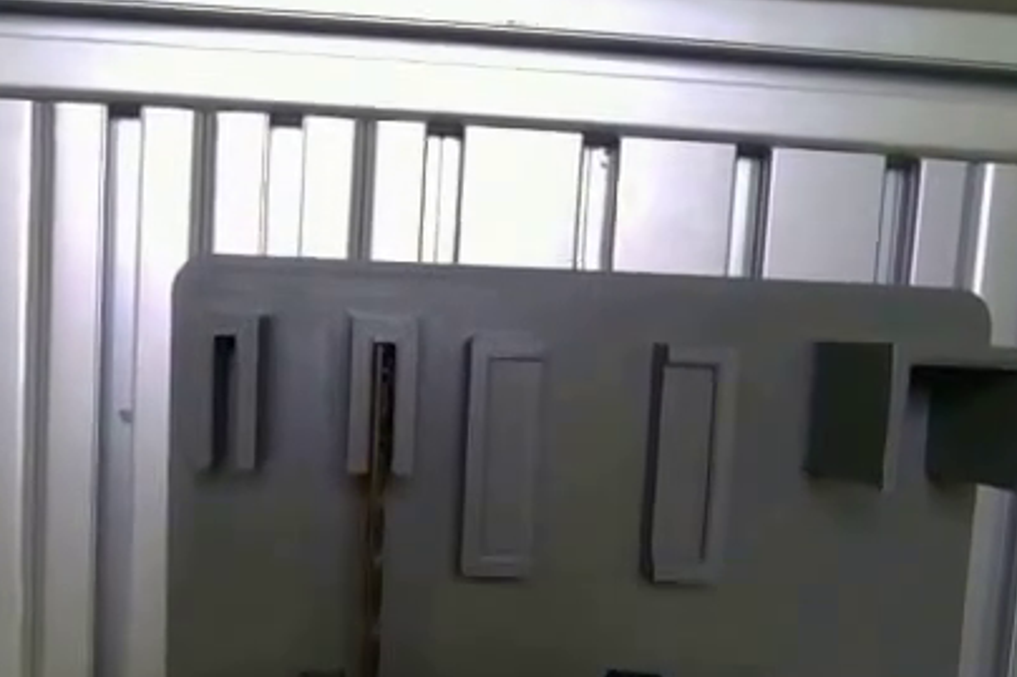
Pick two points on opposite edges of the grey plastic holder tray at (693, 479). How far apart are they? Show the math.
Physical span ~ 20.4 cm
Edges: (169, 598), (959, 630)
Apparent span = sqrt((959 - 169)**2 + (630 - 598)**2) = 791 px
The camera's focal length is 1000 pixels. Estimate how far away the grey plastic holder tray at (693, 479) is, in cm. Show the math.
Depth = focal length * physical span / apparent span = 1000 * 20.4 / 791 = 25.8 cm
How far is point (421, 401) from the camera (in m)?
0.243
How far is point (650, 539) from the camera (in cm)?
24.6
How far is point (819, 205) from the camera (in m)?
0.253
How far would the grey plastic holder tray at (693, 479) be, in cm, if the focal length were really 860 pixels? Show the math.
Depth = focal length * physical span / apparent span = 860 * 20.4 / 791 = 22.2 cm
